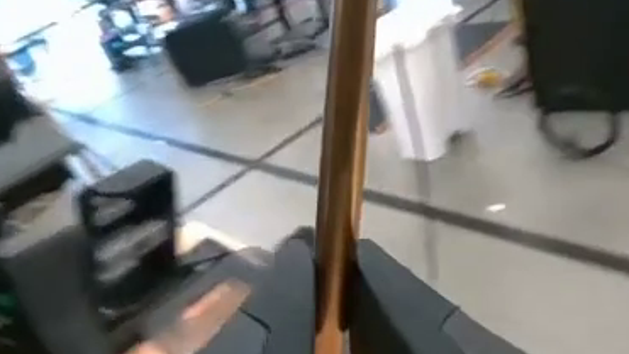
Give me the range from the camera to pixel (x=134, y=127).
About 4.42 metres
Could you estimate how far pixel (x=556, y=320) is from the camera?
About 1.51 metres
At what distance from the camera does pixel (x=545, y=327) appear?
About 1.50 metres
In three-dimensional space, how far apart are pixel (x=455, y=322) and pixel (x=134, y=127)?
About 4.61 metres
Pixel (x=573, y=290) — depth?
About 1.58 metres
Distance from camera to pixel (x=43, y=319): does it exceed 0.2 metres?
No
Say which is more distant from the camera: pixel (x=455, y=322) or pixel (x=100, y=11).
Pixel (x=100, y=11)
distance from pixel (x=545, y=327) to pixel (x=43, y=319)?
About 1.55 metres
